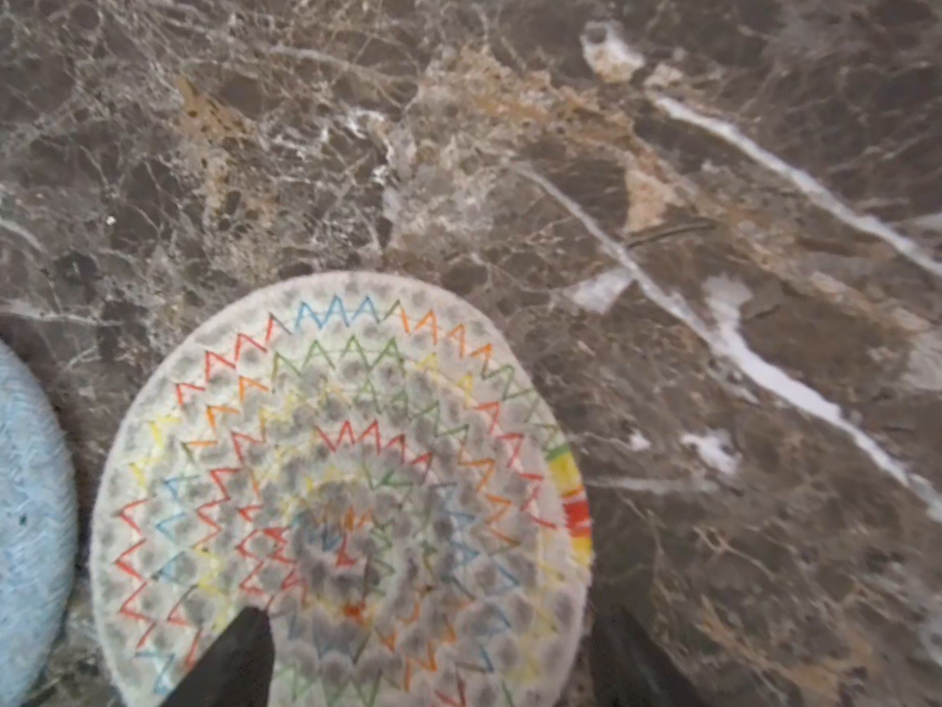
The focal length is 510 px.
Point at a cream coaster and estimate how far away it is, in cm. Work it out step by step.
Pixel: (343, 510)
Edges: (90, 534), (590, 534)
Span in the image = 590 - 90 = 500 px
Actual span ≈ 10.5 cm
Depth = focal length × actual span / span in the image = 510 × 10.5 / 500 = 10.7 cm
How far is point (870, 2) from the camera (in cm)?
12.9
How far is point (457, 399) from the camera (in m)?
0.111
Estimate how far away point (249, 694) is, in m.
0.083
